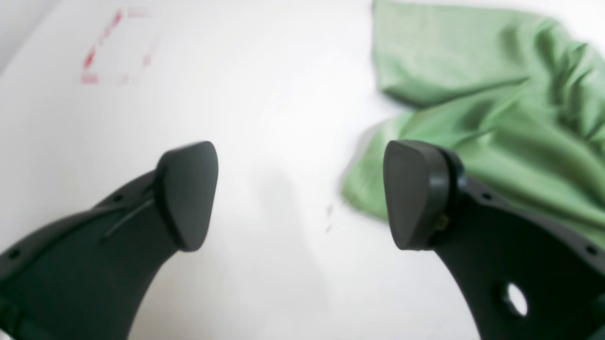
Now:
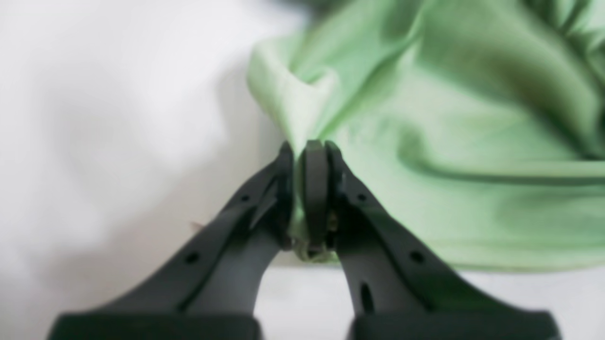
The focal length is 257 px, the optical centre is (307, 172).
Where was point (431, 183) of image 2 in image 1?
hidden
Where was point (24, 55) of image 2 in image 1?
[242, 89]
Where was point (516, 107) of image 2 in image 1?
[558, 169]
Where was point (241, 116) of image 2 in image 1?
[364, 140]
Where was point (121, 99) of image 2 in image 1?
[293, 120]
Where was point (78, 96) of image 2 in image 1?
[268, 114]
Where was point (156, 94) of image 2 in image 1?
[314, 120]
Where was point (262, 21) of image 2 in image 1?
[383, 94]
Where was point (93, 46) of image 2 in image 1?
[282, 92]
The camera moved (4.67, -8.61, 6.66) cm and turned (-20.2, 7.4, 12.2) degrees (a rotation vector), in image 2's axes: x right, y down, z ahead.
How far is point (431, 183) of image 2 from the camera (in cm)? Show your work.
Match in image 1: hidden, so can't triangulate
Depth by eye: about 15.6 cm
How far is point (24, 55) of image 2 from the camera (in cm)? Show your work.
Match in image 1: (242, 89)
Lens distortion: too large to triangulate
Depth by eye: about 15.8 cm
